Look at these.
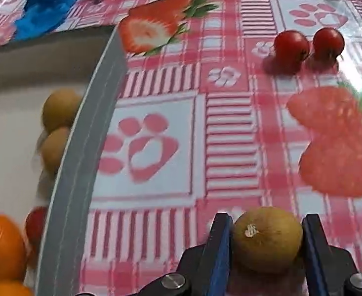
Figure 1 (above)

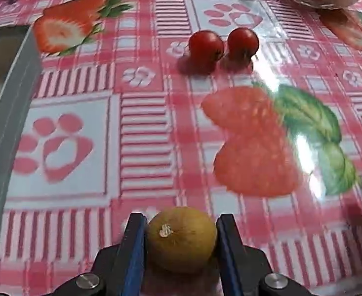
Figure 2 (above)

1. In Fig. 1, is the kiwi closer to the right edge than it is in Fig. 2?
yes
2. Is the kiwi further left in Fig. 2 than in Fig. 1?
yes
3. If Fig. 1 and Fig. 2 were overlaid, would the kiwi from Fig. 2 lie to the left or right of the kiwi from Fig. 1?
left
